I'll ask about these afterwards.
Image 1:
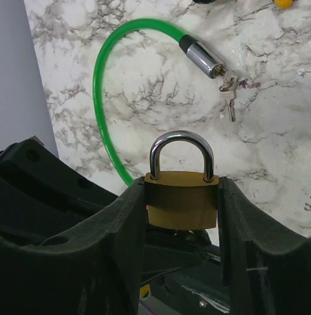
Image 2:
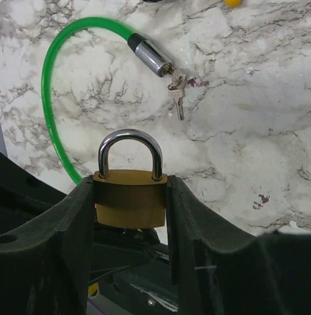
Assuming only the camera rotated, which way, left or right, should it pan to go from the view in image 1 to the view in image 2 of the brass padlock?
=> right
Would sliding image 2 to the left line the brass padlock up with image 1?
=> no
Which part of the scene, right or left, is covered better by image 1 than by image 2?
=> left
